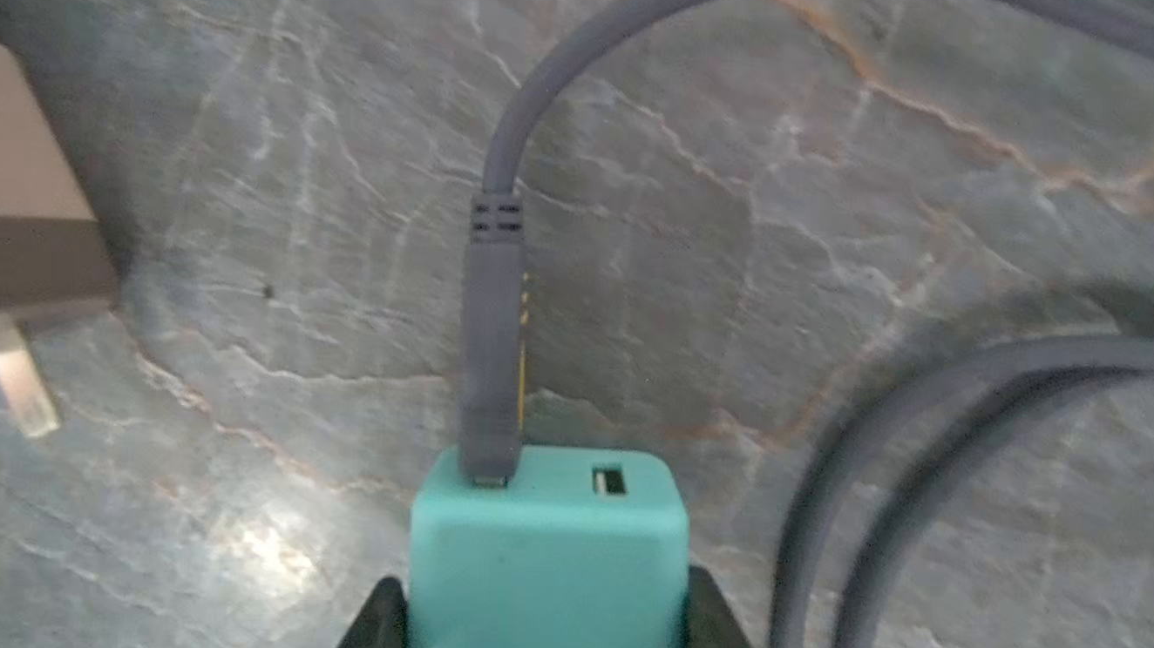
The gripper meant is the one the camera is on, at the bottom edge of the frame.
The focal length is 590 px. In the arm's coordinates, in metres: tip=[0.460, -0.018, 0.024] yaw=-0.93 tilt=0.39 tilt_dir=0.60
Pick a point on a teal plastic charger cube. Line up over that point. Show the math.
Teal plastic charger cube: at (549, 592)
Spot straight below the gripper: (534, 614)
Offset right in the image ≈ 0.002 m
Offset up in the image ≈ 0.012 m
Image right, in the arm's axes = (cos(yaw), sin(yaw)) = (cos(-0.93), sin(-0.93)) = (0.598, -0.802)
Image up, in the arm's axes = (-sin(yaw), cos(yaw)) = (0.802, 0.598)
Move = offset right × image right + offset up × image up = 0.002 × (0.598, -0.802) + 0.012 × (0.802, 0.598) = (0.011, 0.006) m
New position = tip + move = (0.460, -0.018) + (0.011, 0.006) = (0.471, -0.012) m
Distance to move = √(0.011² + 0.006²) = 0.013 m
Lined up to begin with (within 0.02 m)? 0.013 < 0.02, so yes
